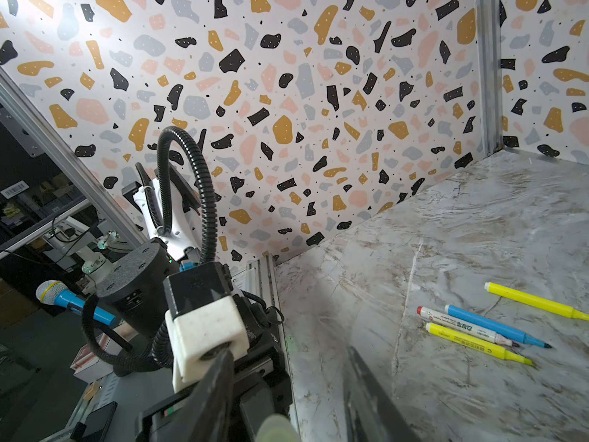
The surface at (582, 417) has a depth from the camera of 28.2 centimeters.
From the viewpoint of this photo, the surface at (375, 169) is 73.0 centimeters away.
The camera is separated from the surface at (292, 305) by 58.0 centimeters.
